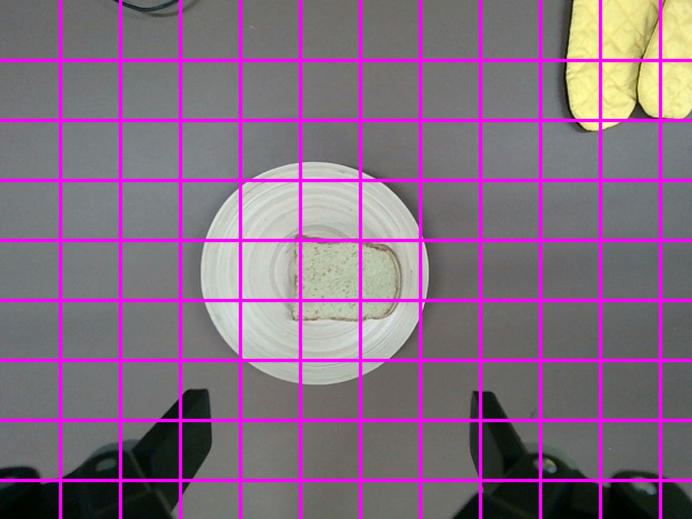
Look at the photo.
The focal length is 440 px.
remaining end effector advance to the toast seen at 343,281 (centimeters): 43.3
